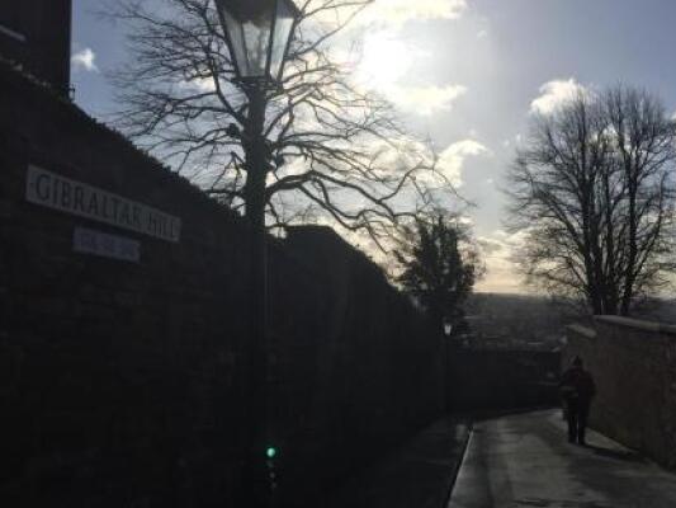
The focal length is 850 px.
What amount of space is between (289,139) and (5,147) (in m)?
21.1

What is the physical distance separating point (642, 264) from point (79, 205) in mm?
35836

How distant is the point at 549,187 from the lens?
38.8m

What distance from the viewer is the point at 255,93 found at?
5451mm

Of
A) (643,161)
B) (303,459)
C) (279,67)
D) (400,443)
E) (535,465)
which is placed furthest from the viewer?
(643,161)

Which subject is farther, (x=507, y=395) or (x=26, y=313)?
(x=507, y=395)

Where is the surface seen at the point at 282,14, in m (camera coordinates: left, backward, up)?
(0.34, -5.21, 1.46)

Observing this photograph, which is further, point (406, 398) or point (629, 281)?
point (629, 281)

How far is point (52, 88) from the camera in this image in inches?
179

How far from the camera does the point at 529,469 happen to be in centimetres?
1430

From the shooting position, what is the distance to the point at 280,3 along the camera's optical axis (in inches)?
203

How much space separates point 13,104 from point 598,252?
36.2 metres

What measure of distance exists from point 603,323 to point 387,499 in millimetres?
10606

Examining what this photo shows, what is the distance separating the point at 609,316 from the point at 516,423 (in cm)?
823

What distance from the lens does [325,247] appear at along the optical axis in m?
10.7

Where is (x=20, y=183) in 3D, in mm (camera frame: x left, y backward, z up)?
(1522, -4092, 338)

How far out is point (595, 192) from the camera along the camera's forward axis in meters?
38.0

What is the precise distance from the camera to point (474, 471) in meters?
14.3

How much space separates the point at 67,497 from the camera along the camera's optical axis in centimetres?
444

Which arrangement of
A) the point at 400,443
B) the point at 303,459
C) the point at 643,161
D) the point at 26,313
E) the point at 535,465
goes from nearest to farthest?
the point at 26,313 < the point at 303,459 < the point at 535,465 < the point at 400,443 < the point at 643,161

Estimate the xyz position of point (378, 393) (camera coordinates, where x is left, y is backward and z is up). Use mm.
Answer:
(-721, -15182, -2469)

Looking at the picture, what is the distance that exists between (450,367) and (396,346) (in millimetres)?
23398

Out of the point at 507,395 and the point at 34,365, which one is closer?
the point at 34,365
